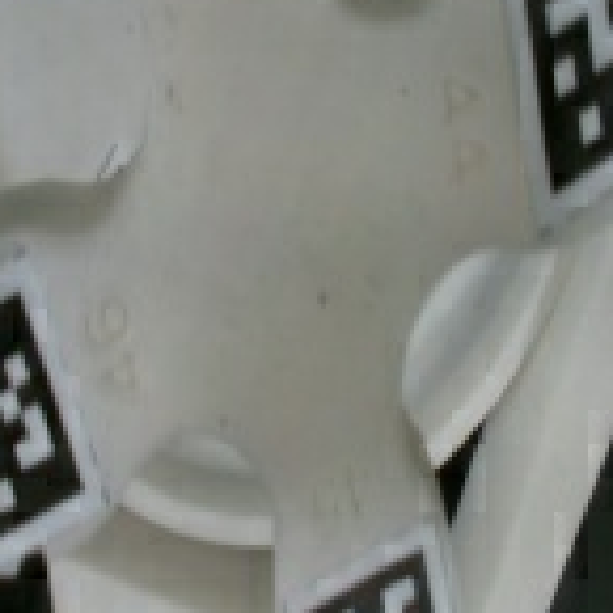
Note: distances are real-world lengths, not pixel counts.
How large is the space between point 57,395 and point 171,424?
17 mm

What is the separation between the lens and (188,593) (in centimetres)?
21.9

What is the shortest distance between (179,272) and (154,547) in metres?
0.139

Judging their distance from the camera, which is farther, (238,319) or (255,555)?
(255,555)

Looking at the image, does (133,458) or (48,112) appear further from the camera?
(48,112)

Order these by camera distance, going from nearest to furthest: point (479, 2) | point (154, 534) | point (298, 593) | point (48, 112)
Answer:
point (479, 2) → point (298, 593) → point (48, 112) → point (154, 534)

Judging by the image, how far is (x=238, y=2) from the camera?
8.5cm

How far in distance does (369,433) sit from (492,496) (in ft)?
0.444

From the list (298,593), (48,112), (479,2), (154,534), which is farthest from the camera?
(154,534)

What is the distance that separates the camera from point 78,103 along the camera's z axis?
19.3 centimetres

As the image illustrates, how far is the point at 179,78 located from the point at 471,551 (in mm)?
175

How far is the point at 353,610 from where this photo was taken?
11.1 centimetres

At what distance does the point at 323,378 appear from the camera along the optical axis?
100 mm

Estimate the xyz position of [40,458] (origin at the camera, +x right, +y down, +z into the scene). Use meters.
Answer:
(-0.040, 0.013, 0.100)

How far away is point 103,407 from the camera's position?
98 mm

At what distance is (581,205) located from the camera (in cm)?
9.7

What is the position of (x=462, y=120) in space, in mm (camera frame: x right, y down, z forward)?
(21, -14, 92)

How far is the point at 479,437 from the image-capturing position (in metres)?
0.235

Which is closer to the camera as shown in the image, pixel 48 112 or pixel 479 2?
pixel 479 2

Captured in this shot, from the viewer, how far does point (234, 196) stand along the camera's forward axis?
9.1cm

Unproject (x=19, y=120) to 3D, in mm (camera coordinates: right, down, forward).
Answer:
(-84, -31, 193)

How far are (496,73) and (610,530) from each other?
0.632ft

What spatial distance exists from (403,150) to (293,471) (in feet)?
0.107
